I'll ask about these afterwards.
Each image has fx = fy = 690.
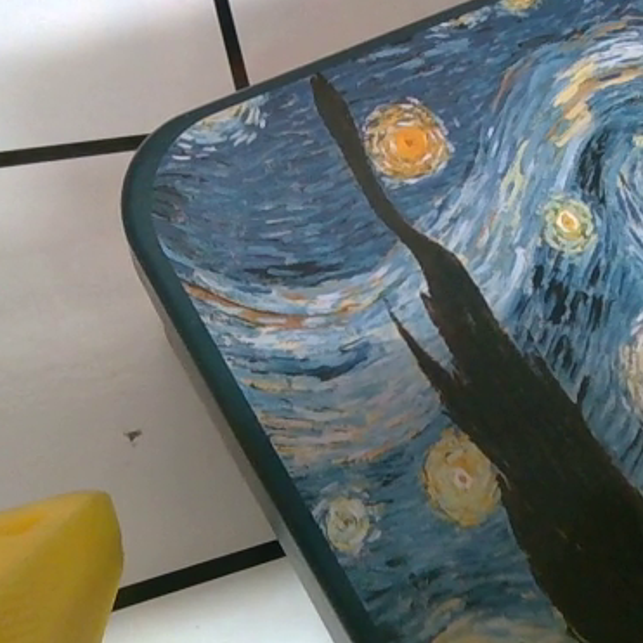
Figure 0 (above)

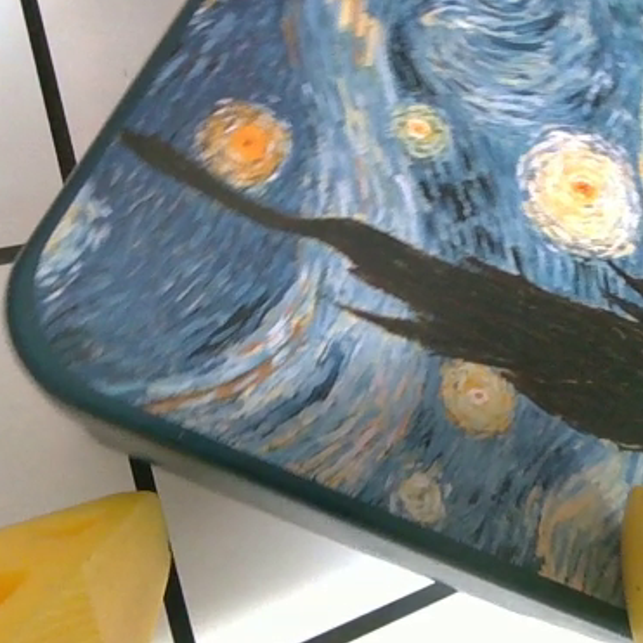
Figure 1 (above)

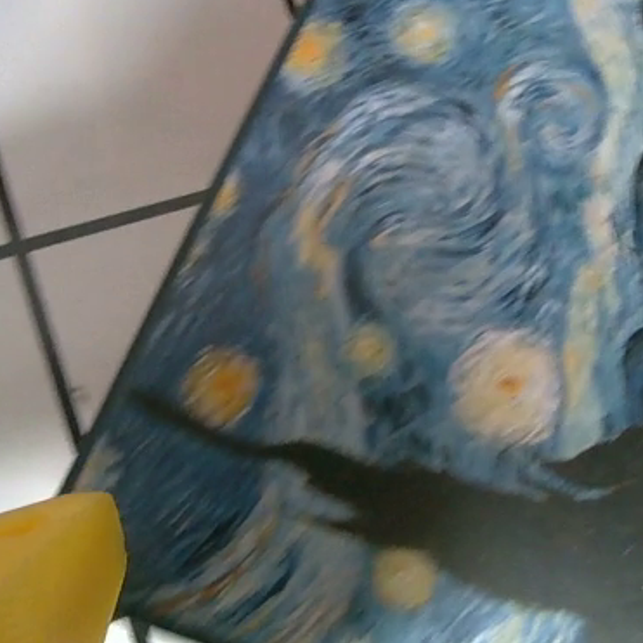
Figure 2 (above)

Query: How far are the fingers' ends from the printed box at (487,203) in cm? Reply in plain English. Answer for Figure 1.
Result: The distance from the fingertips to the printed box at (487,203) is 5.0 centimeters.
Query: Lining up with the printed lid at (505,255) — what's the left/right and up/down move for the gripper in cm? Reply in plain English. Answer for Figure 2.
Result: To center the printed lid at (505,255) on the tool axis, the gripper moves 2.4 centimeters to the right and 1.3 centimeters up.
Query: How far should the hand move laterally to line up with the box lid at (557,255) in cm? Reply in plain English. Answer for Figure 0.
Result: Lining my fingers up with the box lid at (557,255) takes a sideways move of 2.4 centimeters to the right.
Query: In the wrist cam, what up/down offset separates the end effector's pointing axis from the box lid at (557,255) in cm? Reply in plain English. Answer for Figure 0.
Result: In the tool frame, the up-or-down offset from the tool line to the box lid at (557,255) is 3.0 centimeters up.
